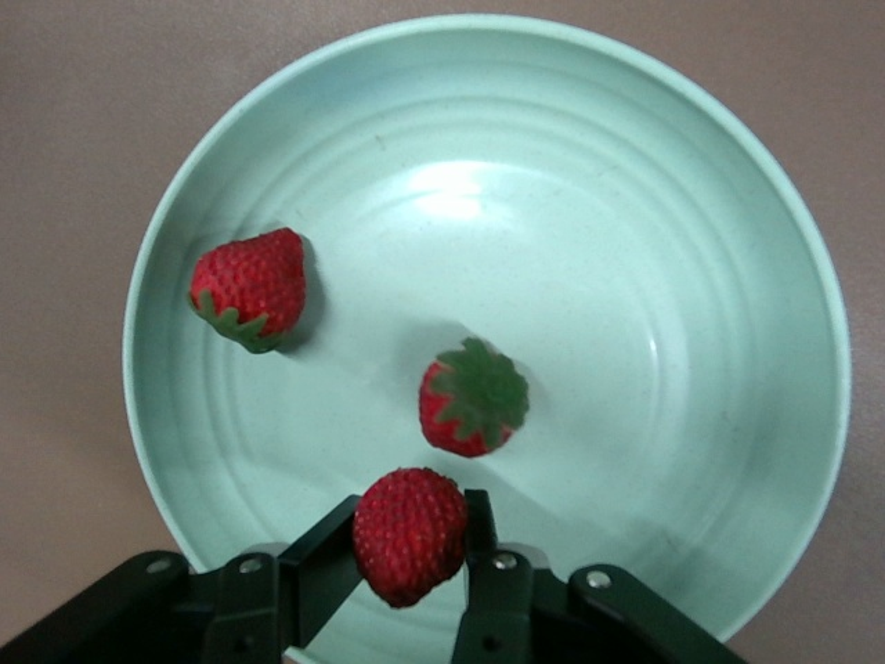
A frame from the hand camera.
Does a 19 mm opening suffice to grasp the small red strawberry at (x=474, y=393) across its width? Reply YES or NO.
NO

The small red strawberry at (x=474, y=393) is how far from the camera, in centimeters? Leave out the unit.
14.3

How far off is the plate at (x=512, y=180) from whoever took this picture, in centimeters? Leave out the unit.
15.2

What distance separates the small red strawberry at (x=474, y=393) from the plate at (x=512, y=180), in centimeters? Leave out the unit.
6.1

